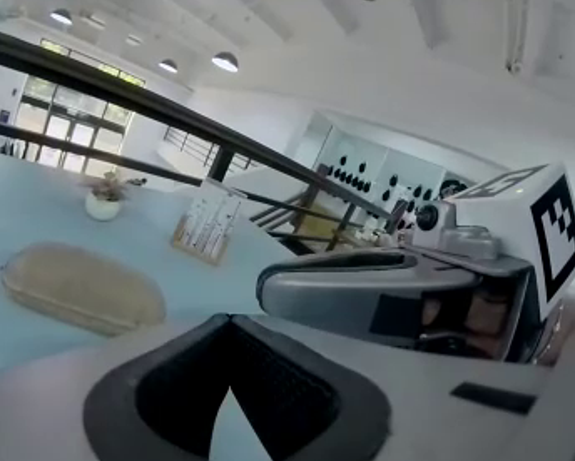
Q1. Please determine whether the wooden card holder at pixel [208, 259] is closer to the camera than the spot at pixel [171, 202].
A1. Yes.

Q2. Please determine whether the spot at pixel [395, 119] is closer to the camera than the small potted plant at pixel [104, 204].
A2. No.

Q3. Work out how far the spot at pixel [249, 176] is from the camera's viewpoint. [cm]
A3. 328.0 cm.

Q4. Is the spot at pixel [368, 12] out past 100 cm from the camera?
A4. Yes.

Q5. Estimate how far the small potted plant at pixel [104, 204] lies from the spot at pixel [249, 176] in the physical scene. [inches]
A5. 119.1 in.

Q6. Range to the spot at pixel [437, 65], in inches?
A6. 135.6 in.

